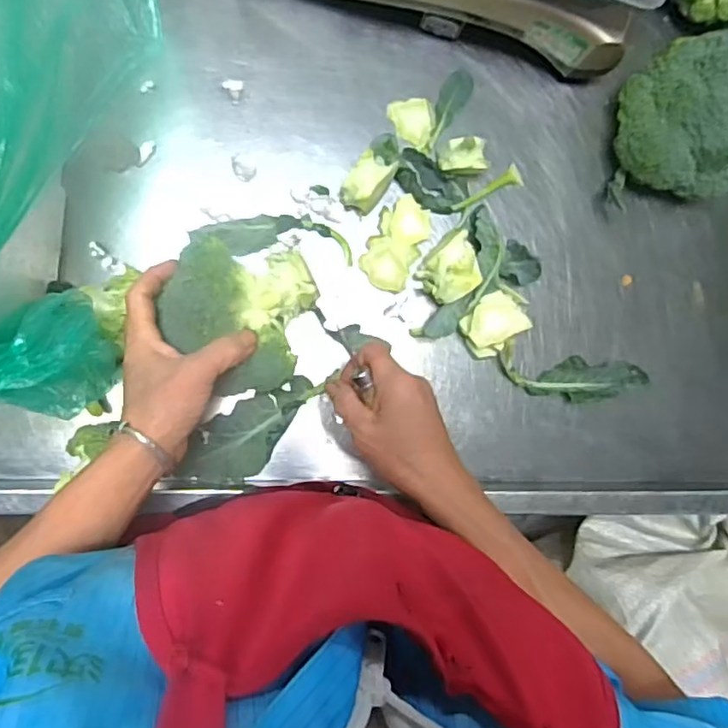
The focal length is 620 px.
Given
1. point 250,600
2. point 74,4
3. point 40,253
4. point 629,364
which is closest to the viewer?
point 250,600

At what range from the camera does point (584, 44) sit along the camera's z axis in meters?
0.519

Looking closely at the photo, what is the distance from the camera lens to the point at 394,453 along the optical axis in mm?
418

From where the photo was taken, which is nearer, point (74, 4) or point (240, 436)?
point (74, 4)

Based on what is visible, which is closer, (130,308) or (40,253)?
(130,308)

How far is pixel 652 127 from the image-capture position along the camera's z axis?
53.3cm

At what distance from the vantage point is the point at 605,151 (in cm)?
58.9

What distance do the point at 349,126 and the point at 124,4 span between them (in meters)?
0.205

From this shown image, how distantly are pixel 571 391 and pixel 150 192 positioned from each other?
0.419 metres

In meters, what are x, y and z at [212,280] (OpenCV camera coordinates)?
(-0.106, -0.058, 0.422)

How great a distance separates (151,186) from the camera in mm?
530

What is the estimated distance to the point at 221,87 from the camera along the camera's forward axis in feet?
1.765

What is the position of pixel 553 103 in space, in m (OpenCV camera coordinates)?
(0.172, -0.239, 0.587)

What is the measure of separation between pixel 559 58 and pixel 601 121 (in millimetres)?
77

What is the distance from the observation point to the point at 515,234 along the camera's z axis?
58.2 centimetres

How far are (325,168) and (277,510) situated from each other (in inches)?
12.78

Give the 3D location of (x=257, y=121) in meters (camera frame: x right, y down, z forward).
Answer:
(-0.096, -0.214, 0.543)

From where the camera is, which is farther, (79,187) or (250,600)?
(79,187)

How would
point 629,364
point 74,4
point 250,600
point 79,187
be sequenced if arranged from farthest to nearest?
point 629,364 → point 79,187 → point 74,4 → point 250,600

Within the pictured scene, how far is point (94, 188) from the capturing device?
51.8cm

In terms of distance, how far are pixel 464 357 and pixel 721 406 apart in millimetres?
257

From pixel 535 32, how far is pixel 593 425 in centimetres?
34.6

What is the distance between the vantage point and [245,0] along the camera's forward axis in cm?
54.0
